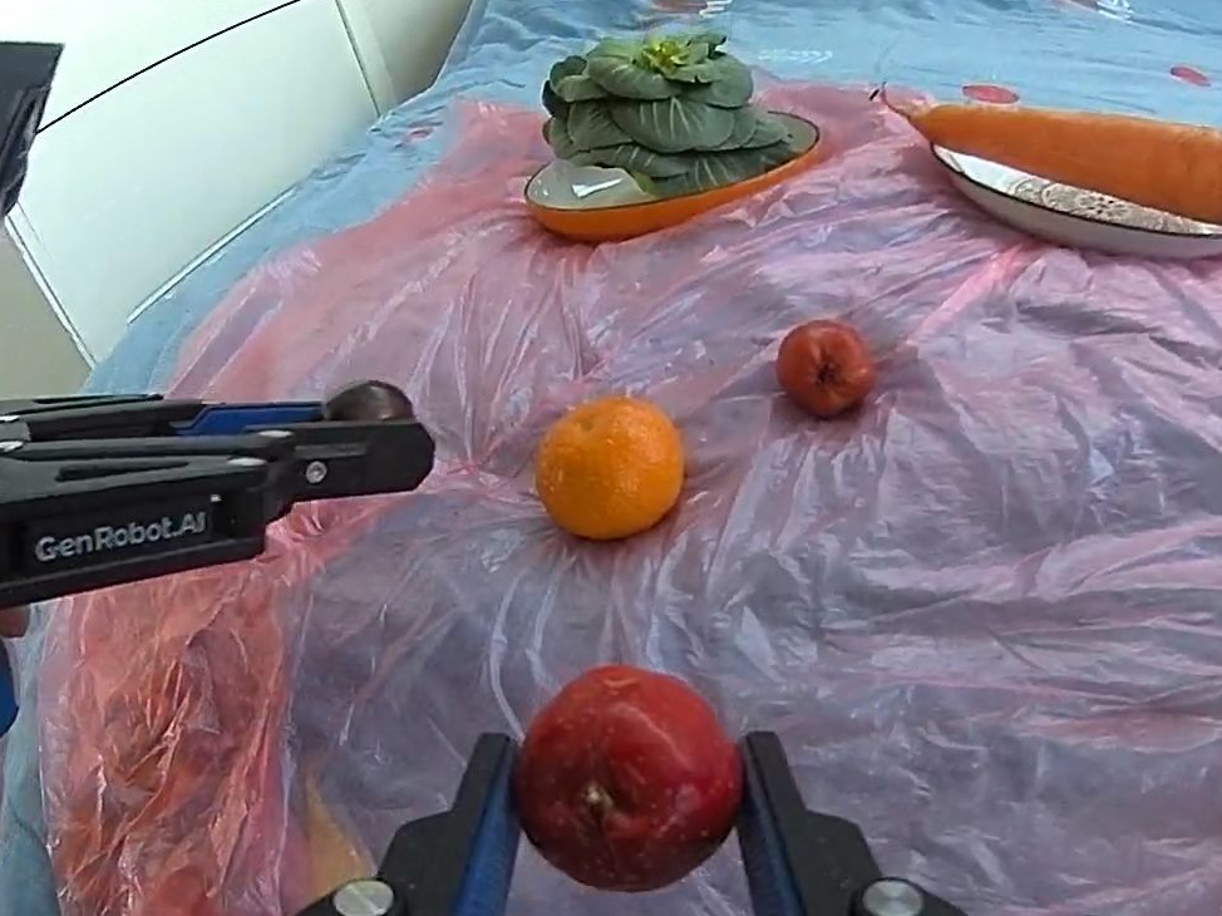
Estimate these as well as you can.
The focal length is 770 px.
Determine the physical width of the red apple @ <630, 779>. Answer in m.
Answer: 0.032m
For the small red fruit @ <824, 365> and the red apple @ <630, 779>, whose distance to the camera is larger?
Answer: the small red fruit
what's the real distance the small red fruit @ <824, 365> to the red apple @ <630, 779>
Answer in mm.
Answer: 172mm
